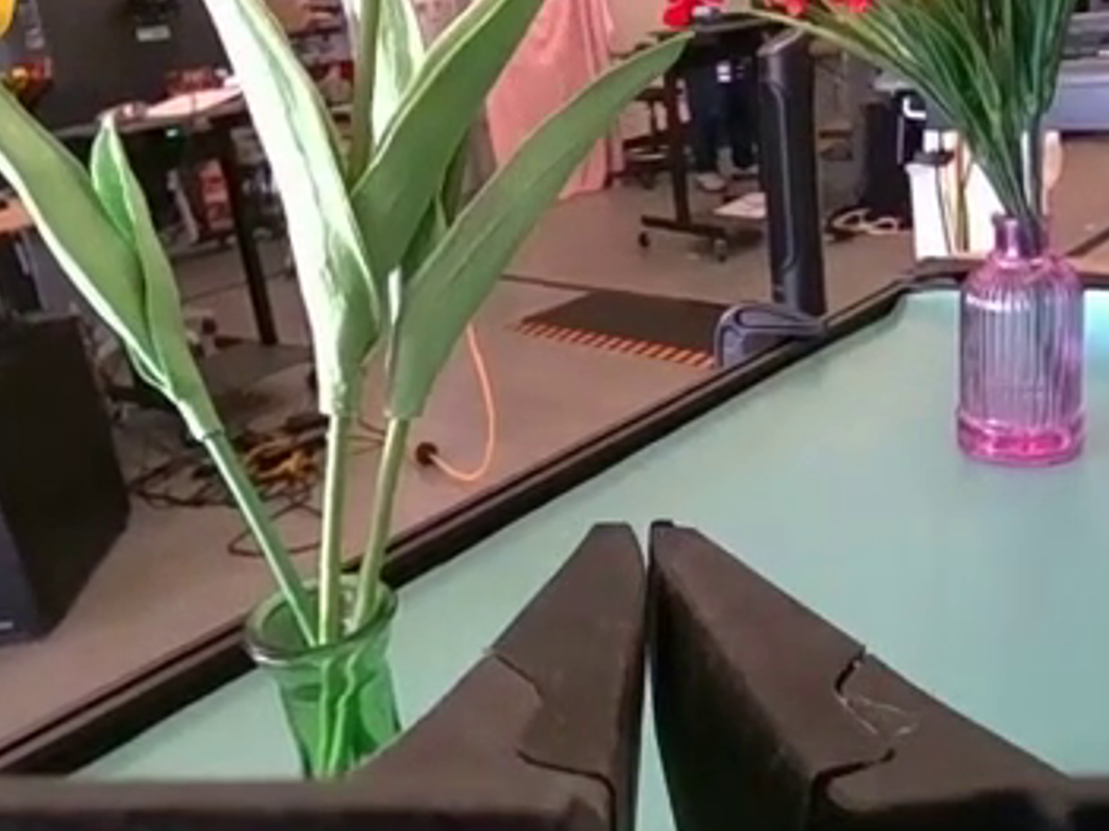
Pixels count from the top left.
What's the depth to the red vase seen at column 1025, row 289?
516 mm
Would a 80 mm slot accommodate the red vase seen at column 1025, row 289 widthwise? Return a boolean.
true
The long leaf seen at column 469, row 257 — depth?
225 mm
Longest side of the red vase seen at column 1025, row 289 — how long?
126 mm
